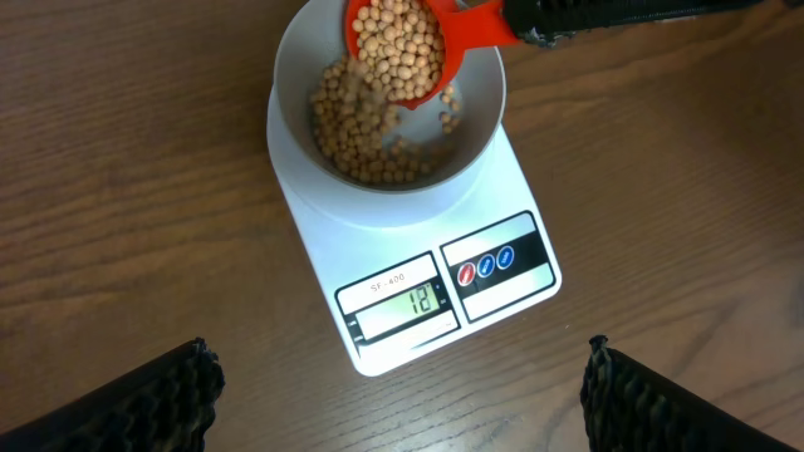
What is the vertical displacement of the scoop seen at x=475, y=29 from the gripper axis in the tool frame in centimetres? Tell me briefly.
7.1 cm up in the wrist view.
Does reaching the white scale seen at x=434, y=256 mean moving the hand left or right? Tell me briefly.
Right.
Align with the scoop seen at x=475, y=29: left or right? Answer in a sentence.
For the scoop seen at x=475, y=29, it's right.
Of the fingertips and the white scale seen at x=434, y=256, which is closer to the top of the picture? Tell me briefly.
The white scale seen at x=434, y=256 is nearer the top of the picture than the fingertips.
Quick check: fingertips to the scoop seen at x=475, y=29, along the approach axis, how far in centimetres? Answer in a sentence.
I'd say 12.5 cm.
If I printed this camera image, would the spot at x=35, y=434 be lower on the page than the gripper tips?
Yes.
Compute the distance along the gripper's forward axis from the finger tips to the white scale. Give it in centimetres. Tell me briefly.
The white scale: 15.9 cm.
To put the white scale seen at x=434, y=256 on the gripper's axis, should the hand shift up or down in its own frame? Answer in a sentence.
Move down.
